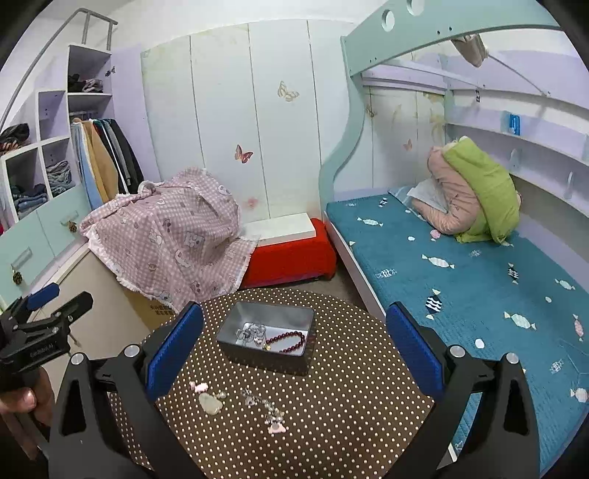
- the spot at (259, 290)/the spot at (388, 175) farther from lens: The spot at (388, 175).
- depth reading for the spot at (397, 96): 1292 mm.
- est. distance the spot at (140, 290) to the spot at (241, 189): 945 mm.
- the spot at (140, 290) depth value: 888 mm.
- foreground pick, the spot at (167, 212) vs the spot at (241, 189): The spot at (167, 212).
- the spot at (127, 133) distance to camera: 1104 mm.
